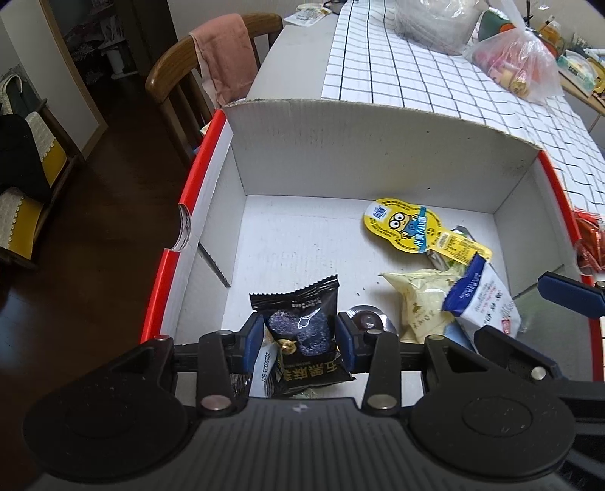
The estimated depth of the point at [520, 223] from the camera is 209 mm.
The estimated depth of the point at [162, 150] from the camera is 1349 mm.
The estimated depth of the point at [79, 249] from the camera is 1071 mm.
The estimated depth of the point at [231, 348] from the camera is 100 mm.
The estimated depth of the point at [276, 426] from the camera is 52 mm.
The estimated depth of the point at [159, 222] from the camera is 1128 mm.
